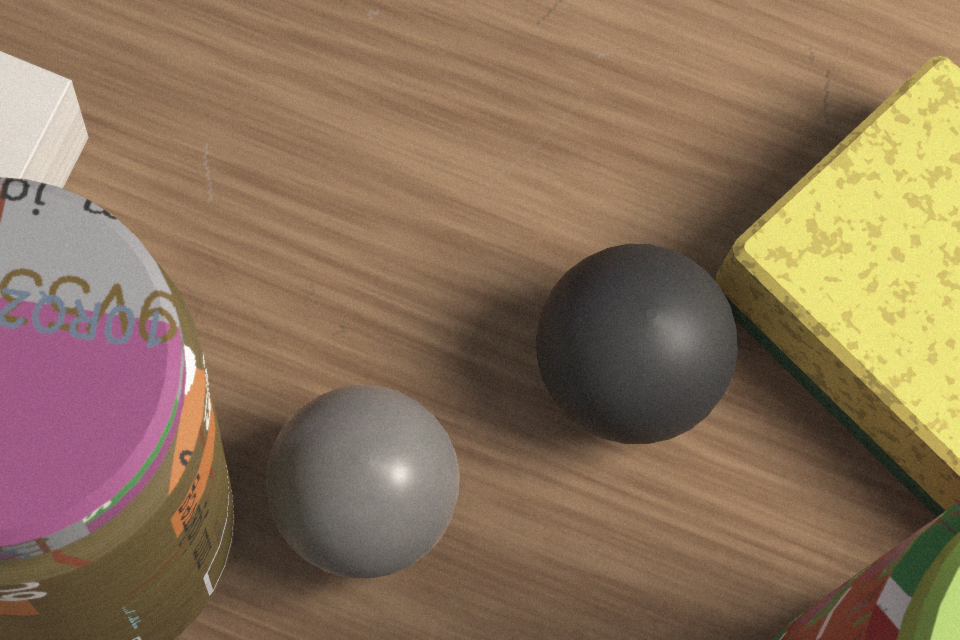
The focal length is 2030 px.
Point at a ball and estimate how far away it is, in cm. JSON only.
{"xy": [362, 481], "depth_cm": 40.2}
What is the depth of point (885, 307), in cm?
43.0
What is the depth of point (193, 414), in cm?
32.7
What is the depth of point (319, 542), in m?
0.41
